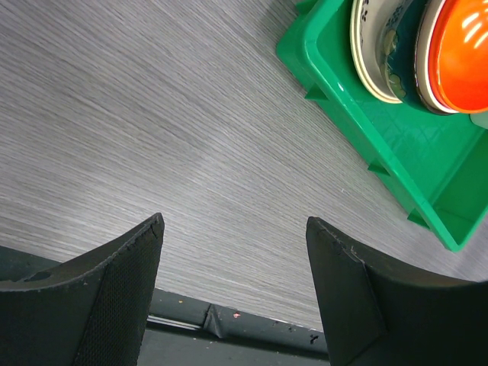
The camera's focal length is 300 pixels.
To be level with the cream plate at pixel column 370, row 52, the gripper must still advance 7.3 inches.
Relative to the jaws, the side-to-side position of the orange-red bowl at pixel column 462, row 46 is 6.7 inches right.
